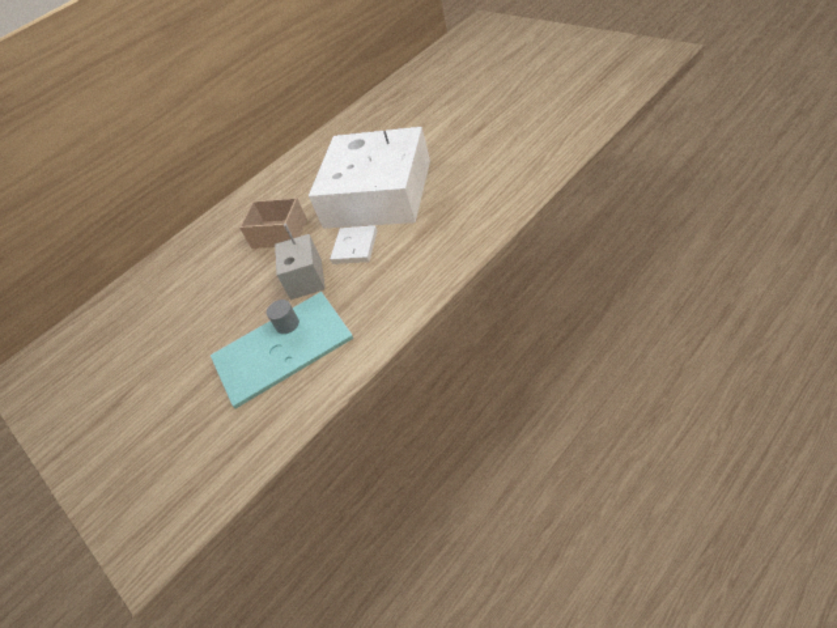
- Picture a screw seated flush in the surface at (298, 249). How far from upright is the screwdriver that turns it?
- Approx. 1°
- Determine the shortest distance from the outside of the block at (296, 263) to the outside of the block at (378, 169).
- Approx. 8.2 cm
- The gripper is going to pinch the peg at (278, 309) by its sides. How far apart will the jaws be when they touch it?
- Approx. 4.0 cm
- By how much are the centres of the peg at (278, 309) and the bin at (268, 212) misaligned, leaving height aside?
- Approx. 24.9 cm
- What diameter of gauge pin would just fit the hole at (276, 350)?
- Approx. 2.3 cm
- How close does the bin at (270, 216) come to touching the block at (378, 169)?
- Approx. 4.1 cm
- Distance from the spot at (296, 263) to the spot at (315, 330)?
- Approx. 11.8 cm
